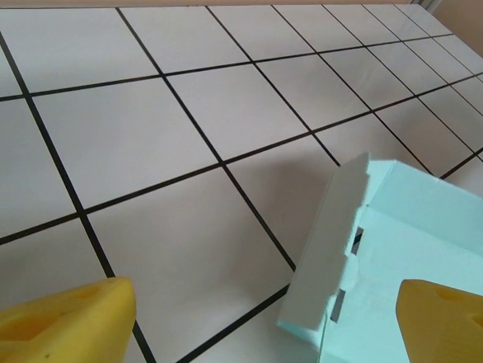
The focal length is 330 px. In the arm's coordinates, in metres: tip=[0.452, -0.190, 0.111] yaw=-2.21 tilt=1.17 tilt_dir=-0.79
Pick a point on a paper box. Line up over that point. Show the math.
Paper box: at (430, 231)
Spot straight below the gripper: (198, 358)
Error right in the image ≈ 0.154 m
Error up in the image ≈ 0.087 m
Image right, in the arm's axes = (cos(yaw), sin(yaw)) = (cos(-2.21), sin(-2.21)) = (-0.597, -0.803)
Image up, in the arm's axes = (-sin(yaw), cos(yaw)) = (0.803, -0.597)
Move = error right · image right + error up · image up = 0.154 · (-0.597, -0.803) + 0.087 · (0.803, -0.597) = (-0.022, -0.176) m
Goal = tip + move = (0.452, -0.190) + (-0.022, -0.176) = (0.430, -0.366) m
Length of the move = √((-0.022)² + (-0.176)²) = 0.177 m
Lined up to begin with (within 0.02 m)? 0.177 ≥ 0.02, so no
